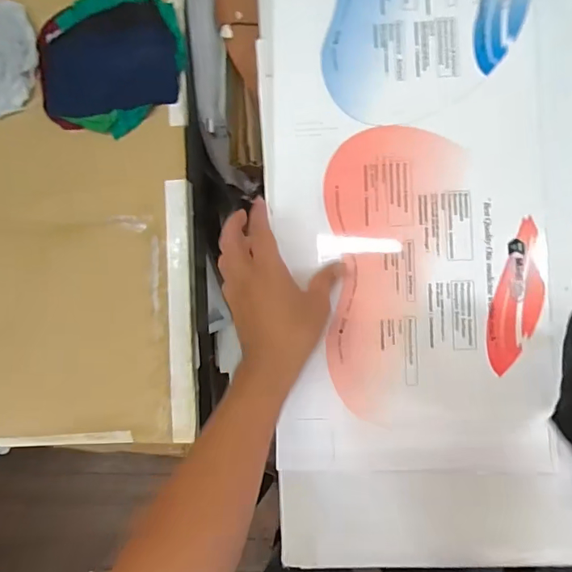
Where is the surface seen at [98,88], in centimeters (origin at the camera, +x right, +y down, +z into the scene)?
(-23.4, -24.8, 58.4)

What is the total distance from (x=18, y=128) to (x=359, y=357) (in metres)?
0.526

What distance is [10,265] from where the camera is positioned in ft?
3.056

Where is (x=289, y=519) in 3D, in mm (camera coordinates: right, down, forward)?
(5, 237, 463)

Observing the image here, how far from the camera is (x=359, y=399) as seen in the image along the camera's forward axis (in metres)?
0.461

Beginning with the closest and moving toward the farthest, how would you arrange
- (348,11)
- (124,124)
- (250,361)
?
1. (250,361)
2. (348,11)
3. (124,124)

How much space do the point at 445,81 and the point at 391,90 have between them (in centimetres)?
5.7

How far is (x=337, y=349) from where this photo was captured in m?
0.465

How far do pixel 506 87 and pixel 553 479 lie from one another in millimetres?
396

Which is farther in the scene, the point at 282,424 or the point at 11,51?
the point at 11,51

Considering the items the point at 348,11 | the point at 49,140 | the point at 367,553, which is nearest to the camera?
the point at 367,553

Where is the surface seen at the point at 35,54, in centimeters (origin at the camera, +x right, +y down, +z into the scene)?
(-31.6, -29.4, 59.4)

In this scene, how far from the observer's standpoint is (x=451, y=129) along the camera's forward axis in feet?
1.543

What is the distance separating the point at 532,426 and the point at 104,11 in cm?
69.3

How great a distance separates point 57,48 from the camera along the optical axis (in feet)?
1.940

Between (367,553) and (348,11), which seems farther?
(348,11)

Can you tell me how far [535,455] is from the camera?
43.1 centimetres

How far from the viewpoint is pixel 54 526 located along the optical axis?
1.657m

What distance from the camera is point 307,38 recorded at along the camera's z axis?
1.630ft

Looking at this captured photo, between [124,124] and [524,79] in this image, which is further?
[124,124]

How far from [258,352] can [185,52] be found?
413mm

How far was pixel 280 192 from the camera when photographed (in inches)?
19.26

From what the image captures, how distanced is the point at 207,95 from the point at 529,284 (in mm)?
449
